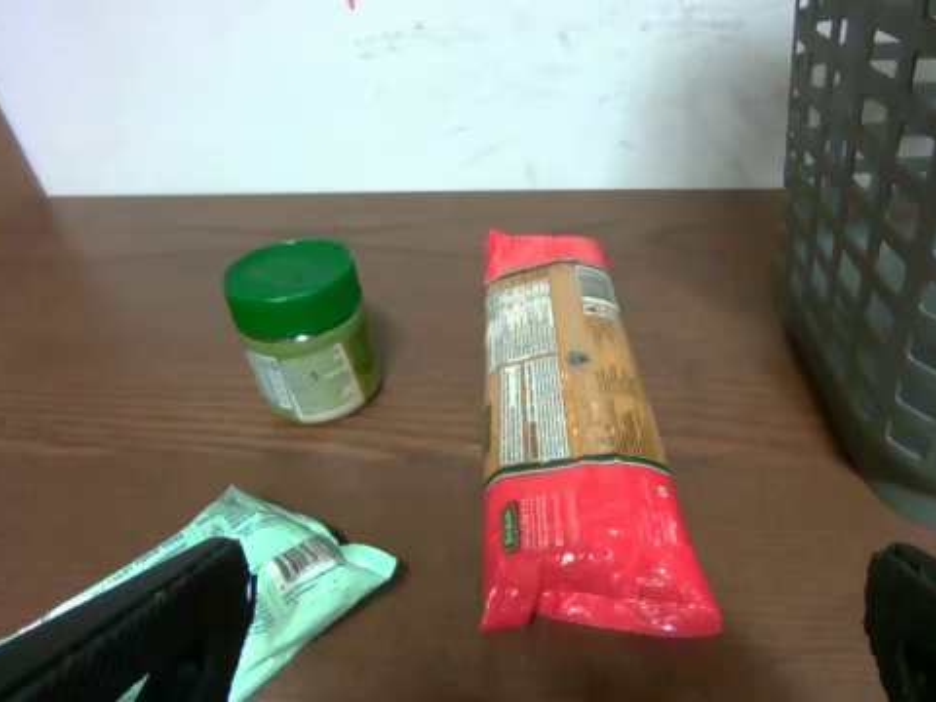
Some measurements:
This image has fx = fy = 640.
(1) With pixel rows counted downward from the top edge, which has the larger row number, the pale green pouch or the green-lidded jar?
Options: the green-lidded jar | the pale green pouch
Solution: the pale green pouch
(2) To move the pale green pouch toward the middle of the image, do I slide it left or right?
Options: left | right
Solution: right
(3) If the robot was trying to centre the green-lidded jar, did its aim overshoot to the right?
Options: yes | no
Solution: yes
